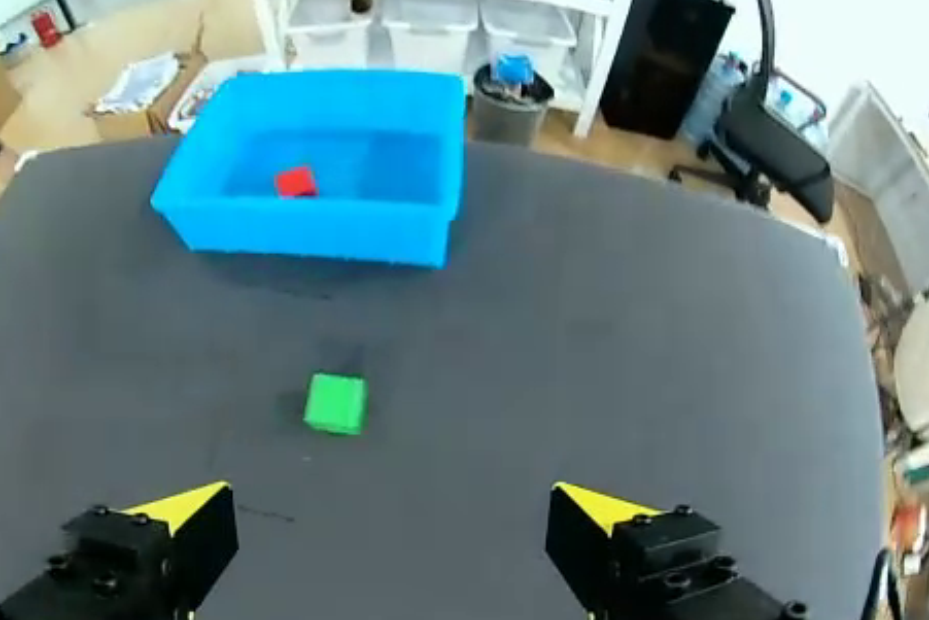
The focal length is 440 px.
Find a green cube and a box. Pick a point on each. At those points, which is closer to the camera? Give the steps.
Green cube: pixel (334, 402), depth ≈ 25.5 cm
Box: pixel (301, 233), depth ≈ 29.9 cm
Depths: 25.5 < 29.9
Closer to the camera: green cube
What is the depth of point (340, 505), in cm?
25.7
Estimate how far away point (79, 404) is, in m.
0.28
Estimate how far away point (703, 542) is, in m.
0.07
